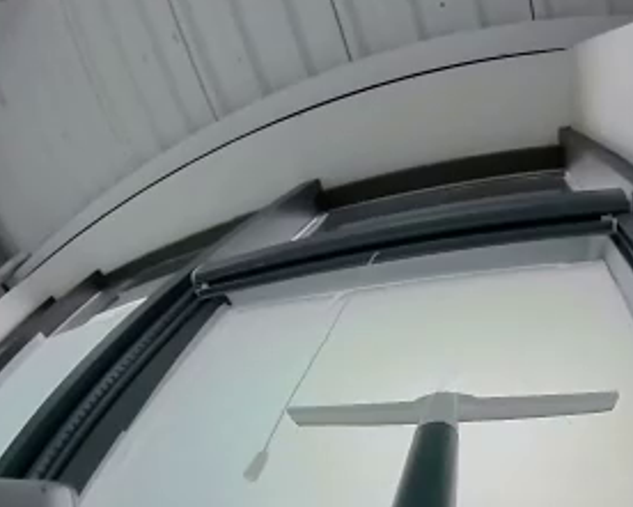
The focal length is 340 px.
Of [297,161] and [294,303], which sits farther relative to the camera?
[297,161]

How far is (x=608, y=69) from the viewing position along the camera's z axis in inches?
20.69

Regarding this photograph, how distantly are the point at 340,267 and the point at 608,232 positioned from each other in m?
0.412

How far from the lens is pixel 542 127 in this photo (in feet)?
3.228

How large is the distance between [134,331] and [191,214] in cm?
120.3

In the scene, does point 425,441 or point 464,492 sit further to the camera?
point 464,492

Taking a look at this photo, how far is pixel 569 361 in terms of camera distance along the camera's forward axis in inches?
11.36

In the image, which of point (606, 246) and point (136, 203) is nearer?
point (606, 246)

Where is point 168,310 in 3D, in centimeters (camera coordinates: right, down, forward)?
(-29.8, 10.1, 70.5)

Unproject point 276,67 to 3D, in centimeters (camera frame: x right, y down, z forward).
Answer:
(-20.3, -82.3, 159.6)

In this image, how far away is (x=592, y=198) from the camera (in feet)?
1.324

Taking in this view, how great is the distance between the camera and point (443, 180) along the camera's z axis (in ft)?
3.825

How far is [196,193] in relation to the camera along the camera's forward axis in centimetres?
171.4

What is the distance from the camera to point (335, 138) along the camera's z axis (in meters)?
1.330

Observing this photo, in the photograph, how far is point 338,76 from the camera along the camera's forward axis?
4.221ft

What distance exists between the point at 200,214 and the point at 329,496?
1626 mm

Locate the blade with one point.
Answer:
(457, 407)

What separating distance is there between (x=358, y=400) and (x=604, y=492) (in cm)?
27.6
